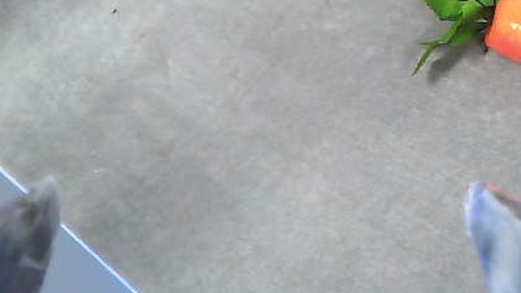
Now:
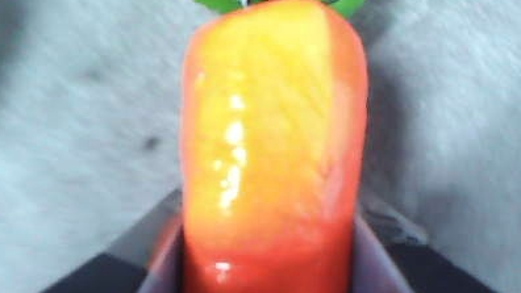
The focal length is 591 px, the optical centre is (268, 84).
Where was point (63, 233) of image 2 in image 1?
[461, 90]
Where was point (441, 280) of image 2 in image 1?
on the gripper
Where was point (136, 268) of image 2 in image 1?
on the gripper
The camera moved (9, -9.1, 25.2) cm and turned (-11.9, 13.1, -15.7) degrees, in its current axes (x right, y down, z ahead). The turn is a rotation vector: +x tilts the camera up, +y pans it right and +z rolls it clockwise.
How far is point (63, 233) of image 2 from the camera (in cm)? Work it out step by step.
Same point in image 1: (461, 90)
Lens distortion: small
Corrected for the turn = (461, 90) rotated by (11.9, -13.1, 15.7) degrees = (330, 2)
Parallax in x = 330 − 63 = 267 px
Pixels from centre = 330 − 268 = 62 px
Depth = (focal length × move right − pixels from centre × move ahead) ÷ parallax = (591 × 9 − 62 × 25.2) ÷ 267 = (5319 − 1562.4) ÷ 267 = 3756.6 ÷ 267 = 14.1 cm
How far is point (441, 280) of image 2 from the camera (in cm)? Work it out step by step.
Same point in image 1: it moves with the camera, so can't triangulate
Estimated depth ≈ 9.0 cm
